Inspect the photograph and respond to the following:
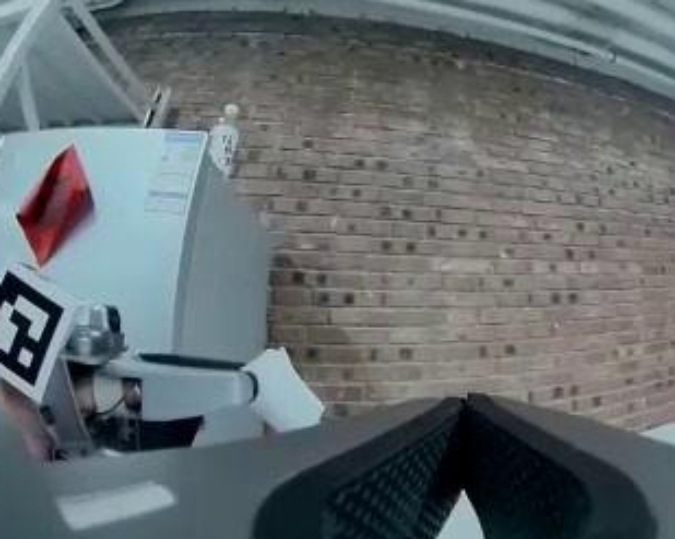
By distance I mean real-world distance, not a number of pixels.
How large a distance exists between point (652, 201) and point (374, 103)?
1355 millimetres

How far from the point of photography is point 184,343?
1.718 feet

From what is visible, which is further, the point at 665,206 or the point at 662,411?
the point at 665,206

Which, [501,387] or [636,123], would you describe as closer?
[501,387]

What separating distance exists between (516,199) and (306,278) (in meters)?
0.808

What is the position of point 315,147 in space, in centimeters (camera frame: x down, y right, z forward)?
(-43.1, -9.3, 117.3)

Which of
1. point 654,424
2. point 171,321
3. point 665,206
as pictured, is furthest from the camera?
point 665,206

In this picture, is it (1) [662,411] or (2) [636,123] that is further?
(2) [636,123]

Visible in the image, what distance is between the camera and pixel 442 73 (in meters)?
1.199

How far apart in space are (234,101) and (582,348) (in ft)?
5.334

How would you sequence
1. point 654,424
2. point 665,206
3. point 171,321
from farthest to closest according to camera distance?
point 665,206 > point 654,424 > point 171,321

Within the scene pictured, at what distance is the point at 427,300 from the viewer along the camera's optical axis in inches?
41.53

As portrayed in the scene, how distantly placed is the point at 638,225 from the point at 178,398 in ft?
5.330

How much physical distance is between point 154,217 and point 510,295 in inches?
40.42

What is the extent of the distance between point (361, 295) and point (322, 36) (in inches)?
43.66

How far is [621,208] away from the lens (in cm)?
103.8

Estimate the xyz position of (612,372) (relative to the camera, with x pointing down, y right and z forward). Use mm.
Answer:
(437, 1007, 946)

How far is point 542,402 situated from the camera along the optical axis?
3.156 feet

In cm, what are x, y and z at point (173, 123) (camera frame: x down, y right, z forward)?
(-53.4, -66.1, 124.3)

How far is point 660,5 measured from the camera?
0.844 m

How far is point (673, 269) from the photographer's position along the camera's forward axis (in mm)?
971

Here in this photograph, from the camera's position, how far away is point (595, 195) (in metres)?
1.060

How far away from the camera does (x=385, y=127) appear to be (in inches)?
45.97
